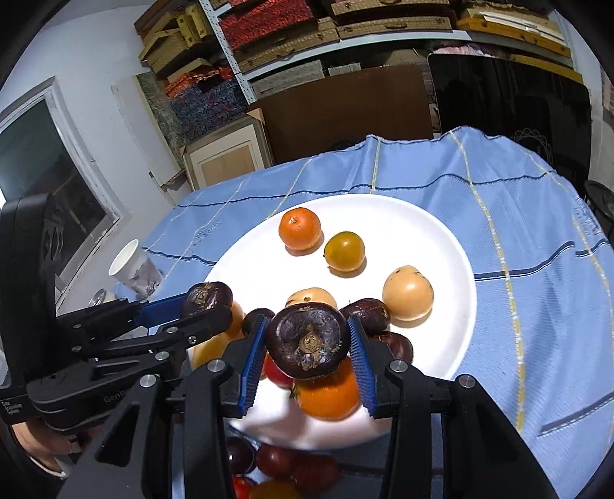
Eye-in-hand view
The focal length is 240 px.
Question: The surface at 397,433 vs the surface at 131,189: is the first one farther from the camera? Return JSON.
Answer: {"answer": false}

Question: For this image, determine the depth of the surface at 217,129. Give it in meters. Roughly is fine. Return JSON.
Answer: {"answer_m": 1.16}

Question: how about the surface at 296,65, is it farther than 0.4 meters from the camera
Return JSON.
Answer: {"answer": true}

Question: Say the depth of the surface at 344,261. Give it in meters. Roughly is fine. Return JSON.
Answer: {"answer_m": 0.21}

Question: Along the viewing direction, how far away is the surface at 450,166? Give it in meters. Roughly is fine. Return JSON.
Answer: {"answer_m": 0.28}

